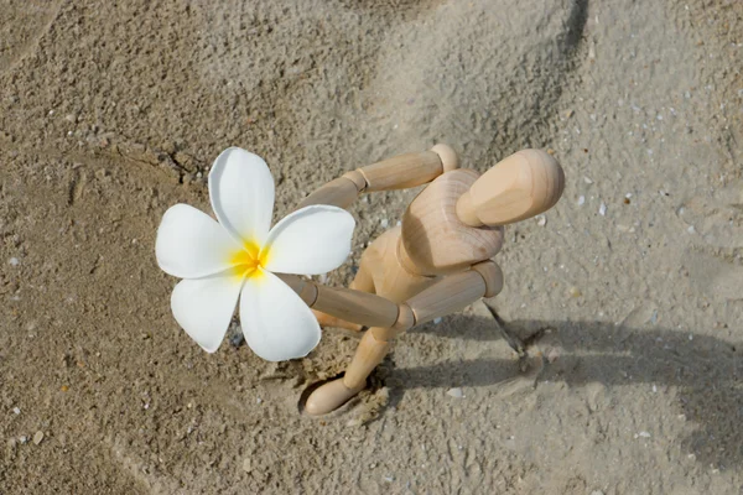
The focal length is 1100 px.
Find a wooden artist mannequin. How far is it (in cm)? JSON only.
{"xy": [425, 249], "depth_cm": 44.5}
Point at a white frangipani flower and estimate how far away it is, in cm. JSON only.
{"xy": [249, 259], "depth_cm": 38.9}
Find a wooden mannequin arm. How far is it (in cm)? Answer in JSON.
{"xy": [385, 176], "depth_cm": 45.2}
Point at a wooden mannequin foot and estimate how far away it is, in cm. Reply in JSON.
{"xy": [330, 397], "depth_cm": 56.3}
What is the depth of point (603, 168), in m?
0.674
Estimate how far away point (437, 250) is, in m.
0.441
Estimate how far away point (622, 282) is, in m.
0.647
